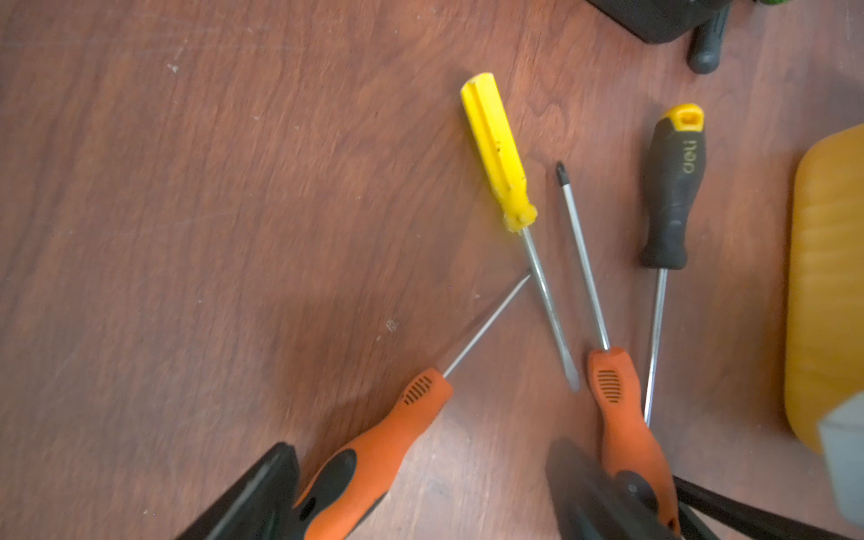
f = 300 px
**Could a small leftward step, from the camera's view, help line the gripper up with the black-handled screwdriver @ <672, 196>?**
no

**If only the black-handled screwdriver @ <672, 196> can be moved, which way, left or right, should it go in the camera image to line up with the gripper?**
left

